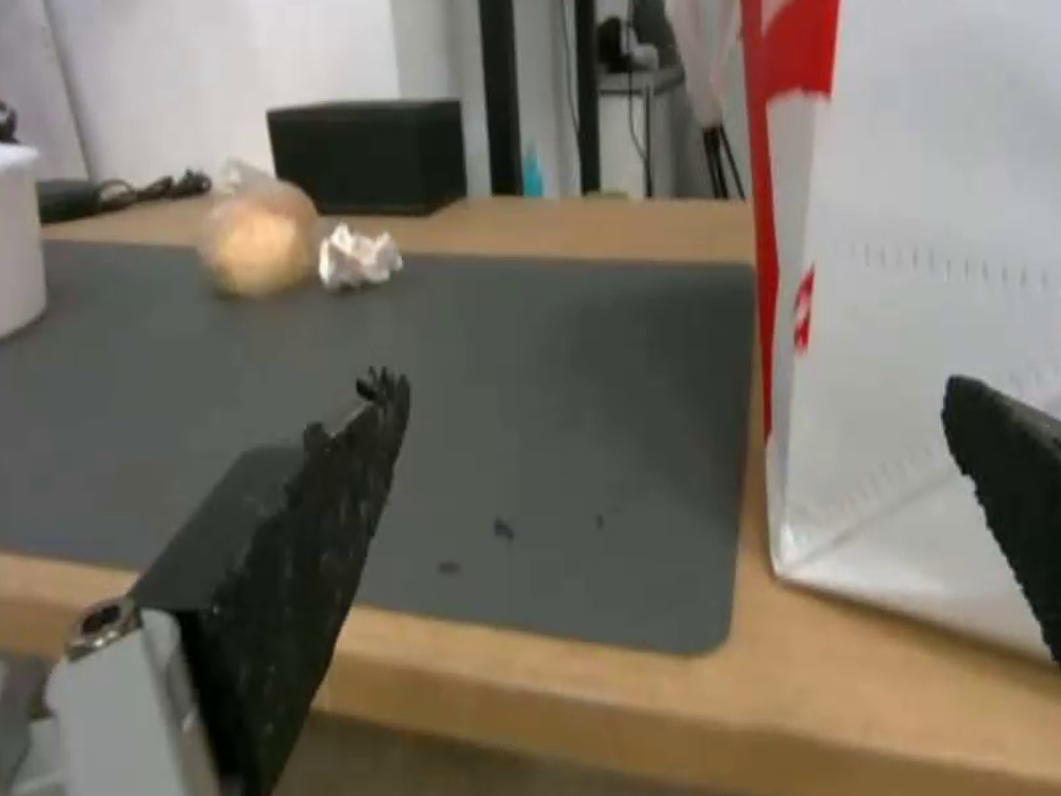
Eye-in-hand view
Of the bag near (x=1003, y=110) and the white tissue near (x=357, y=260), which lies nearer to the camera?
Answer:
The bag is nearer.
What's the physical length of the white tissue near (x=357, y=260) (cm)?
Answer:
Approximately 6.1 centimetres.
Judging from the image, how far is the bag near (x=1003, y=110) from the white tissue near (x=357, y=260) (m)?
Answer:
I get 0.474 metres.
